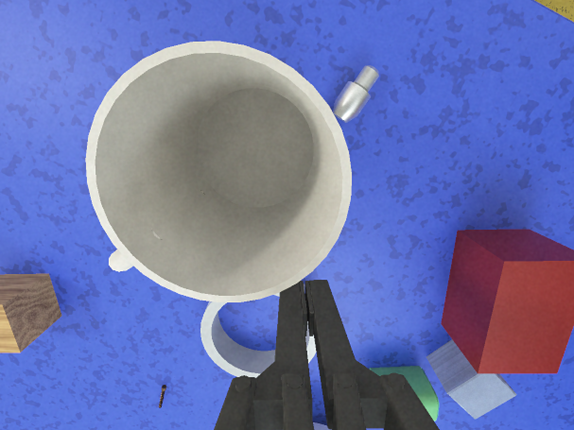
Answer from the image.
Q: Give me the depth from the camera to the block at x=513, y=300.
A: 18.3cm
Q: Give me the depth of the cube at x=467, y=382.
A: 22.2cm
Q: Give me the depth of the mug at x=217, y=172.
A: 20.5cm
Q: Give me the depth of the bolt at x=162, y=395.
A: 27.3cm
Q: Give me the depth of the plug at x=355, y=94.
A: 17.6cm
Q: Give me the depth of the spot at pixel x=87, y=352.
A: 26.2cm
